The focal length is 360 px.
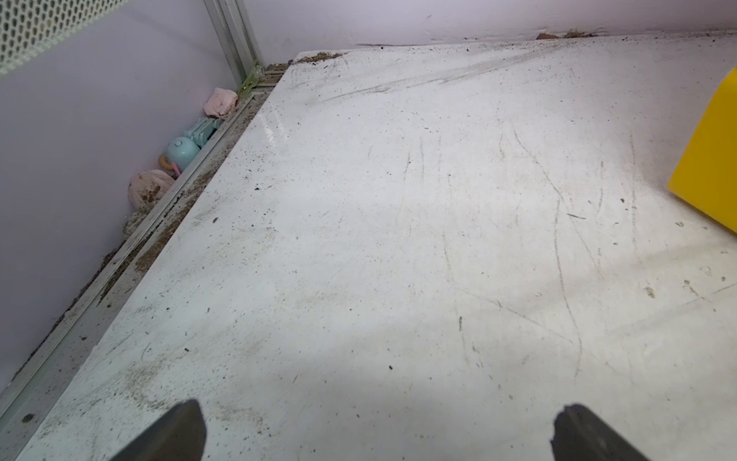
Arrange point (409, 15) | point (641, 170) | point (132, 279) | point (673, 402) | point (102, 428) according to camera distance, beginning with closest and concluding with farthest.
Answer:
1. point (673, 402)
2. point (102, 428)
3. point (641, 170)
4. point (132, 279)
5. point (409, 15)

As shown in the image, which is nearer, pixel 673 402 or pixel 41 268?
pixel 673 402

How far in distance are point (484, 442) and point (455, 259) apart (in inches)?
3.52

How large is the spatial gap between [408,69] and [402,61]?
0.017 m

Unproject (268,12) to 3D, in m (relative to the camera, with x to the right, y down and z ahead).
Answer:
(-0.117, -0.240, 0.427)

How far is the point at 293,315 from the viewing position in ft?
0.686

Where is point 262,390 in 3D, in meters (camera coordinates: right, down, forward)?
(-0.052, 0.073, 0.185)

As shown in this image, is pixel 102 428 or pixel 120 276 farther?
pixel 120 276

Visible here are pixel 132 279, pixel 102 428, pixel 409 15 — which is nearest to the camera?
pixel 102 428

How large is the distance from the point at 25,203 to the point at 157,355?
159 mm

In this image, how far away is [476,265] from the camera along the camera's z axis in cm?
20.9

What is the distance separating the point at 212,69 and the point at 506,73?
1.075 ft

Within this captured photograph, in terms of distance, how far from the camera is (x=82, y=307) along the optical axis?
10.36 inches

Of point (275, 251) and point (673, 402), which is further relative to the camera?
point (275, 251)

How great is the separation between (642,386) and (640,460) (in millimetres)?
105

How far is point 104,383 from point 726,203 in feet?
1.109

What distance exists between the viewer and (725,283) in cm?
17.6

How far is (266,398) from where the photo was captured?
18.2 cm

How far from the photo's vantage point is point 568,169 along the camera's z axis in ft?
0.797

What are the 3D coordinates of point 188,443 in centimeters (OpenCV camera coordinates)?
(-4.3, 4.7, 9.0)

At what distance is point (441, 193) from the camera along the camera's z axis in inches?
9.82

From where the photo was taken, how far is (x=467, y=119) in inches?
11.75

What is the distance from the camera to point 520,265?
20.4 cm
